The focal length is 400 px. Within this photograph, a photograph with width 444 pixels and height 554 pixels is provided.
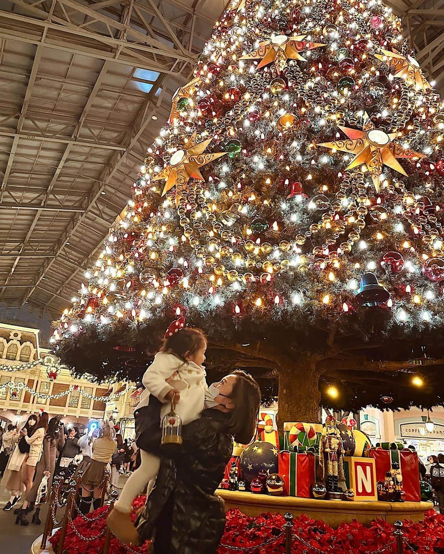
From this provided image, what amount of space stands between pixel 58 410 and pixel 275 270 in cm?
2994

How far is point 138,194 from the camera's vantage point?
504 centimetres

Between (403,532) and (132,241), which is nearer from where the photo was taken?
(403,532)

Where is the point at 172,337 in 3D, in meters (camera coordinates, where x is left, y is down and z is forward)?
(0.38, 0.46, 3.10)

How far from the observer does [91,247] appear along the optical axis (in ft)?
66.1

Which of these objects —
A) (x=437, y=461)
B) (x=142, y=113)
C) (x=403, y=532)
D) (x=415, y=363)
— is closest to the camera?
(x=403, y=532)

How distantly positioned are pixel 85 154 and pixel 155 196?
9570 millimetres

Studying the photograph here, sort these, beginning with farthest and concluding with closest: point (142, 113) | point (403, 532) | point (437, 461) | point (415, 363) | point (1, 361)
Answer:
point (1, 361) → point (142, 113) → point (437, 461) → point (415, 363) → point (403, 532)

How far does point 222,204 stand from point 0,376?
2881 centimetres

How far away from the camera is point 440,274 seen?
3.20m

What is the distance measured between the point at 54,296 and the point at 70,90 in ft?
68.9

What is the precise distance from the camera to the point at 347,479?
10.9ft

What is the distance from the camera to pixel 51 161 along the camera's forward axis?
43.1 ft

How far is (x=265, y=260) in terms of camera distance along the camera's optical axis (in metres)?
3.40

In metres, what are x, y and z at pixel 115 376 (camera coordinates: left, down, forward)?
(1.52, 1.42, 5.75)

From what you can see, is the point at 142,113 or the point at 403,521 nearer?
the point at 403,521

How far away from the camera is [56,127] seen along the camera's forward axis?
11641 millimetres

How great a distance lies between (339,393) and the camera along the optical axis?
711cm

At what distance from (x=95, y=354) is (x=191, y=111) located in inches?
122

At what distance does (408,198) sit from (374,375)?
8.79 ft

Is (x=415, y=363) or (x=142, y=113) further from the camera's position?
(x=142, y=113)

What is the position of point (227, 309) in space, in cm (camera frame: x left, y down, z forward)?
(-5, 27, 341)

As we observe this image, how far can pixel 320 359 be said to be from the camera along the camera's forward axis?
4.02m
